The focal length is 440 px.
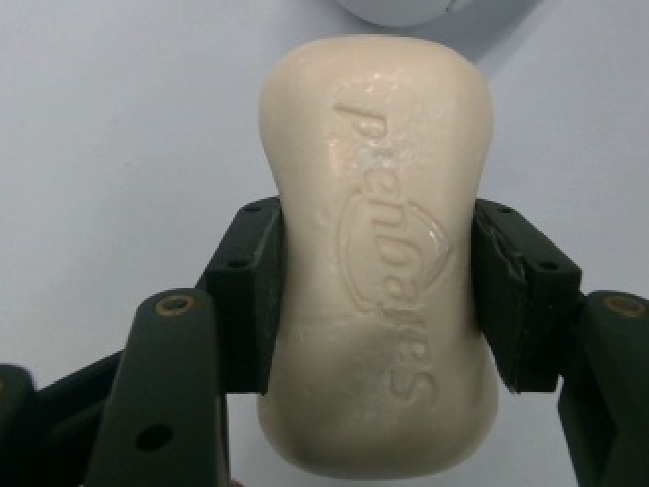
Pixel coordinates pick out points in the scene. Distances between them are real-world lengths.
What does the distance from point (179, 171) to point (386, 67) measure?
0.132 meters

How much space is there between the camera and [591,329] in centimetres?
6.9

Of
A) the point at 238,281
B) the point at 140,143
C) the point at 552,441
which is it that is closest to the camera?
the point at 238,281

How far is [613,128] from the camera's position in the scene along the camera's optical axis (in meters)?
0.196

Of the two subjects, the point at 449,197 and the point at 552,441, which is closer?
the point at 449,197

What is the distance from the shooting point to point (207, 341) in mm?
68

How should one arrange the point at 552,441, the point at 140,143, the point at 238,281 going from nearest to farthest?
the point at 238,281
the point at 552,441
the point at 140,143

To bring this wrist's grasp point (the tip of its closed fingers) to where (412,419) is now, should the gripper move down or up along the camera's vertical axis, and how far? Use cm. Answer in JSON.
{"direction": "down", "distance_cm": 4.1}

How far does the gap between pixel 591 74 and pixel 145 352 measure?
225 millimetres

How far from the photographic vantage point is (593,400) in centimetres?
6.8

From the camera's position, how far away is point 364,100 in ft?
0.302

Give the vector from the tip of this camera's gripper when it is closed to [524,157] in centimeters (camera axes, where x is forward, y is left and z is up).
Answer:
(8.8, -8.1, 3.5)

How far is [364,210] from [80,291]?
152 millimetres

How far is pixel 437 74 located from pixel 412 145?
0.016 m

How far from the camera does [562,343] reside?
0.254ft

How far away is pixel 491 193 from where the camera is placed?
19.3cm

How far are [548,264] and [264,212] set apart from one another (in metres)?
0.060

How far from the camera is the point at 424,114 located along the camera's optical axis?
0.302 feet

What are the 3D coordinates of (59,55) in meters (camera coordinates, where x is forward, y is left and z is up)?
(0.210, 0.123, 0.087)

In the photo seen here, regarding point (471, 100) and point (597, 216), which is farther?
point (597, 216)

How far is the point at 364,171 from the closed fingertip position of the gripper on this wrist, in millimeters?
19

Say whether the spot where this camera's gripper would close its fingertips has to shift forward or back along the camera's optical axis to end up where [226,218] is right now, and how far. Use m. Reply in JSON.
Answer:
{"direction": "forward", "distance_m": 0.088}

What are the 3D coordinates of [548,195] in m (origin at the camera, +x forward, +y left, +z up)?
(0.192, -0.101, 0.021)

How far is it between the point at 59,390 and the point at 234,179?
0.454ft

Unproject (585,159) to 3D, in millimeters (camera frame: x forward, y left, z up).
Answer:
(194, -119, 38)

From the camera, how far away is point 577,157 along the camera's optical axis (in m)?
0.194

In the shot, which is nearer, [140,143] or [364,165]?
[364,165]
